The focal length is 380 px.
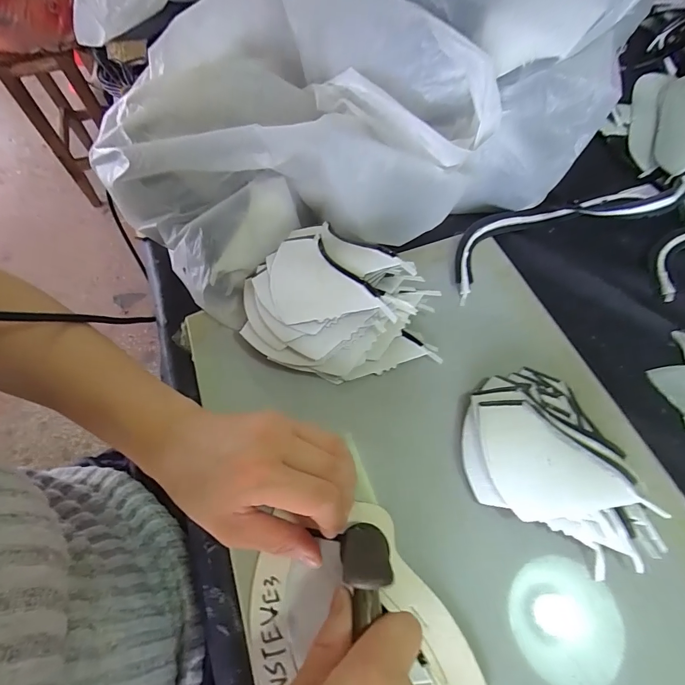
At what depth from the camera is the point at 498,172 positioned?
1.109ft

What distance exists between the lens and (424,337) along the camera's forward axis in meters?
0.309

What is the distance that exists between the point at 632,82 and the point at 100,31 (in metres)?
0.762

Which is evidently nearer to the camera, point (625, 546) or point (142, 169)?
point (625, 546)

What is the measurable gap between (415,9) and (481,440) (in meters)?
0.286

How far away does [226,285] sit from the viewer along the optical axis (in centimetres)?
30.1

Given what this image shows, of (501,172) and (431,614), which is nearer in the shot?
(431,614)

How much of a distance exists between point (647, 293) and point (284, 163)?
13.22 inches

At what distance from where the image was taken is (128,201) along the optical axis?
1.019 feet

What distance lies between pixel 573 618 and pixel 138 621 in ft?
0.872

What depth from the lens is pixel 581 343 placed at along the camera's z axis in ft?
1.080

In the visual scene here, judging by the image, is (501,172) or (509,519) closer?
(509,519)

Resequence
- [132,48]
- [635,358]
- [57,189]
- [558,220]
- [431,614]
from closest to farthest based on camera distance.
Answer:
[431,614]
[635,358]
[558,220]
[132,48]
[57,189]

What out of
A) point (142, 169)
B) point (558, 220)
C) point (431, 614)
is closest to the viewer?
point (431, 614)

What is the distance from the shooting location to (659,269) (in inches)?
13.74

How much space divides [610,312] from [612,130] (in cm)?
26.7

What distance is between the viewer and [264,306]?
0.913 feet

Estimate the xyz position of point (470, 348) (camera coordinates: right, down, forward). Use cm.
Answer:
(10.3, 0.5, 30.5)

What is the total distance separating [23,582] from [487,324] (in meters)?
0.314

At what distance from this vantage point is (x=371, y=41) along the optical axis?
27.8cm

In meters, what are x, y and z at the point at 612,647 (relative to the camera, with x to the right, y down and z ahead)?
(0.152, 0.172, 0.214)

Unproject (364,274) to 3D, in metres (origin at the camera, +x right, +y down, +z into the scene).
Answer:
(0.016, -0.048, 0.266)

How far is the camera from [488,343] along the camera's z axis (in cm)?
30.7
